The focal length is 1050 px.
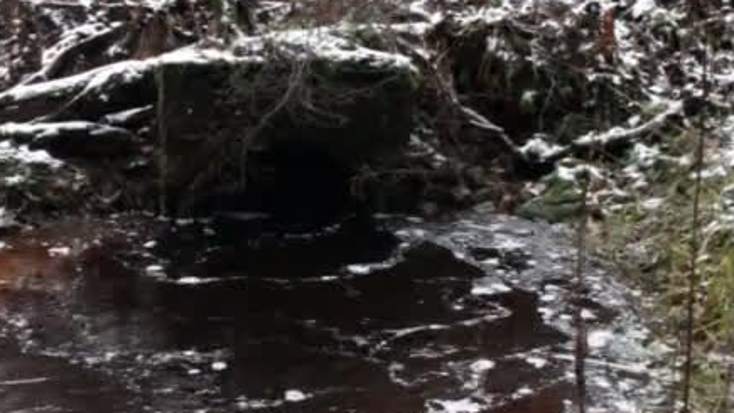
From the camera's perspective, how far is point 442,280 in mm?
6186

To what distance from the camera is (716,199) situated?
6.38 m

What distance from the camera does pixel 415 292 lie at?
19.7 ft

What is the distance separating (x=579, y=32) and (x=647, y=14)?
2.80 ft

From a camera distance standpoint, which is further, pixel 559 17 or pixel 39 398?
pixel 559 17

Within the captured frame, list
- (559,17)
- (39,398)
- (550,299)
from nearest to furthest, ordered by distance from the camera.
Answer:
(39,398), (550,299), (559,17)

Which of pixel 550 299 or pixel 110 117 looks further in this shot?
pixel 110 117

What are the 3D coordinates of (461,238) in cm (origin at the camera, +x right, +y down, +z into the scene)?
(62, 21, 693)

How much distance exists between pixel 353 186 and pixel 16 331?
287 cm

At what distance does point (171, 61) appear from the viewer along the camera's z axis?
695 cm

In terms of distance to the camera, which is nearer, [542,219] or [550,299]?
[550,299]

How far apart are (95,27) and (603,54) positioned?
409 cm

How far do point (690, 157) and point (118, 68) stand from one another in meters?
4.01

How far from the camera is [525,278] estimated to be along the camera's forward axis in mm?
6199

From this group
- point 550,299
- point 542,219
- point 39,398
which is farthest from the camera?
point 542,219

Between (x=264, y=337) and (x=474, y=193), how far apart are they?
8.96 ft

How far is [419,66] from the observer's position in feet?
25.6

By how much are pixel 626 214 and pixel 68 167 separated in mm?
3789

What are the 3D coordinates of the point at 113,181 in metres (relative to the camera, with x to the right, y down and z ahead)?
(-1.78, -0.18, 7.31)

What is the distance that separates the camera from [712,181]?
6718mm

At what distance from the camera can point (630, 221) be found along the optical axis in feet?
22.3

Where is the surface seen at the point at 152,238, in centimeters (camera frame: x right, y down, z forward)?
(-139, 21, 676)

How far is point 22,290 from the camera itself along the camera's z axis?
19.1 ft
